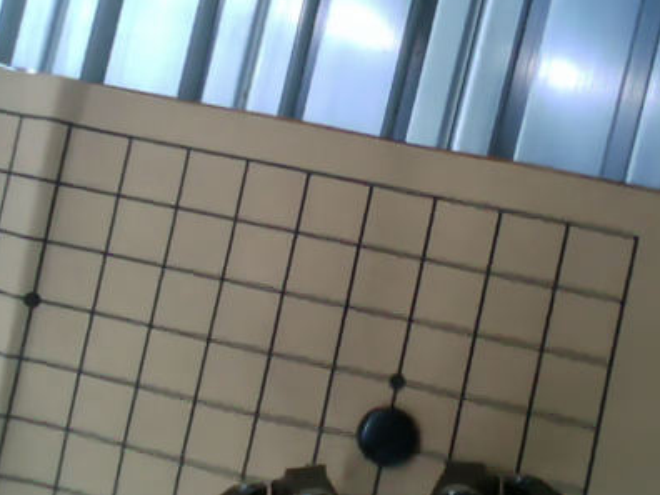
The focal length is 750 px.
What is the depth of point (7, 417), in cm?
28.8
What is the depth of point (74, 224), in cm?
28.8
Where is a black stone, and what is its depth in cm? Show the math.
Location: (387, 432)
Edges: (357, 436), (419, 436)
Apparent size = 419 − 357 = 62 px
Physical size ≈ 2.2 cm
Distance = focal length × physical size / apparent size = 750 × 2.2 / 62 = 26.6 cm
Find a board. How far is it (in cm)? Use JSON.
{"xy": [165, 272], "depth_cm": 28.2}
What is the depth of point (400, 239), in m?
0.27
